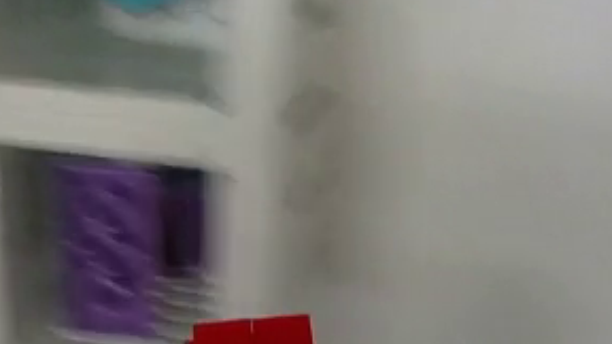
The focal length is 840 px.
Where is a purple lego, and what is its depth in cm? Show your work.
Location: (109, 198)
Opposite edges: (64, 248), (160, 248)
Size in the image = 160 - 64 = 96 px
Physical size ≈ 3.4 cm
Depth = focal length × physical size / size in the image = 840 × 3.4 / 96 = 29.8 cm
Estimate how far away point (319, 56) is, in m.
0.31
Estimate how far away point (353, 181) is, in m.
0.37
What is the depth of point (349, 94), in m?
0.35
